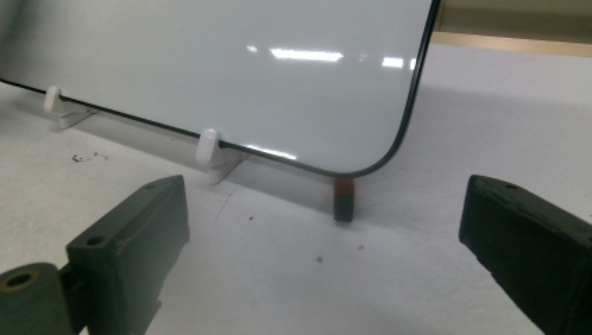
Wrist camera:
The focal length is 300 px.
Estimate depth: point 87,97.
23.2 cm
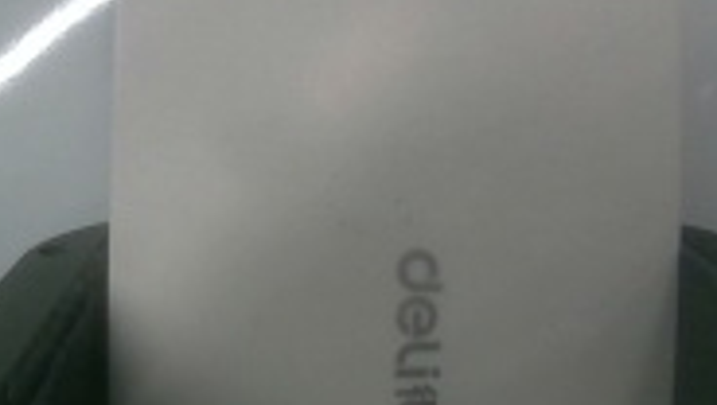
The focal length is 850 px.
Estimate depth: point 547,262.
9.2 cm
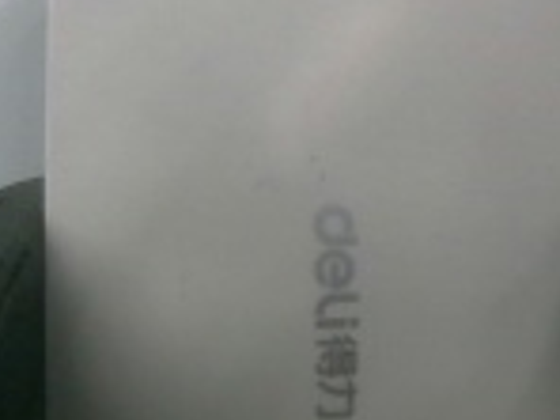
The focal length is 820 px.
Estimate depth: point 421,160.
9.2 cm
